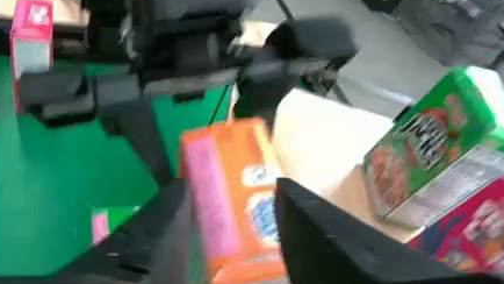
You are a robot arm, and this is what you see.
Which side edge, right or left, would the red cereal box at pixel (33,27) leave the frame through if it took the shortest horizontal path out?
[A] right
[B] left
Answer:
B
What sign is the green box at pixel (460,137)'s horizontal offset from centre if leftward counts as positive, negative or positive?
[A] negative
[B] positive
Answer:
A
